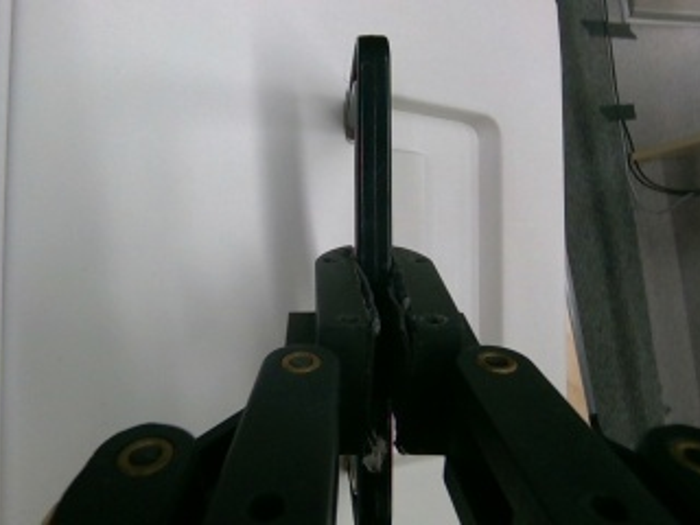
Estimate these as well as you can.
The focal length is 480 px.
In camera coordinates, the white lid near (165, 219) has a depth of 17 centimeters.
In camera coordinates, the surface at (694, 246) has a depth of 153 centimeters.
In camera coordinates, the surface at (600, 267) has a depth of 135 centimeters.
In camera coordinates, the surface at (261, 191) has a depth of 19 centimeters.
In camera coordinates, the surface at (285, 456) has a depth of 5 centimeters.
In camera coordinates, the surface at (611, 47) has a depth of 142 centimeters.
